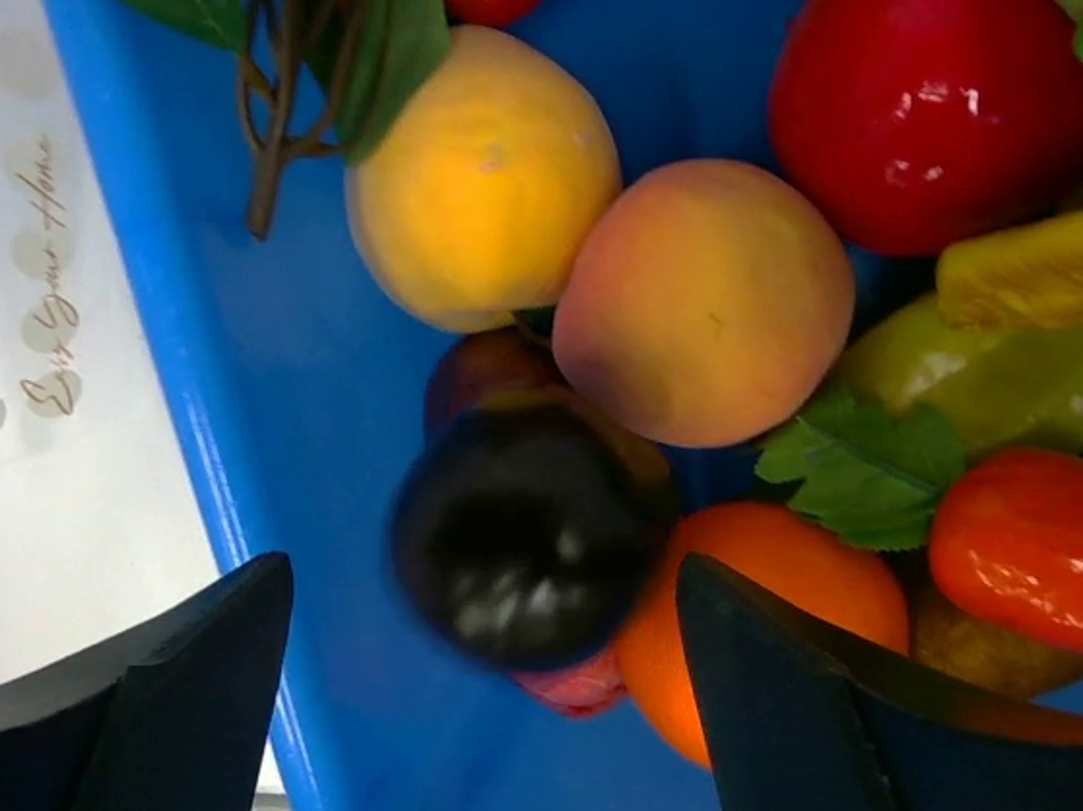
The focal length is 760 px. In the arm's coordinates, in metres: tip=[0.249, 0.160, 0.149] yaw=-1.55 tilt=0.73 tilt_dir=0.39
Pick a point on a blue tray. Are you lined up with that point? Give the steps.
Blue tray: at (455, 806)
Going straight down, the gripper lands at: (512, 542)
Offset right in the picture: about -0.024 m
Offset up in the picture: about -0.087 m
Picture right, in the arm's axes = (cos(yaw), sin(yaw)) = (cos(-1.55), sin(-1.55)) = (0.021, -1.000)
Picture up, in the arm's axes = (-sin(yaw), cos(yaw)) = (1.000, 0.021)
Move = offset right * picture right + offset up * picture up = -0.024 * (0.021, -1.000) + (-0.087) * (1.000, 0.021) = (-0.088, 0.022) m
New position = tip + move = (0.249, 0.160) + (-0.088, 0.022) = (0.161, 0.182) m
Length of the move = sqrt((-0.088)^2 + 0.022^2) = 0.091 m
Lined up (within 0.02 m)? 0.091 >= 0.02, so no
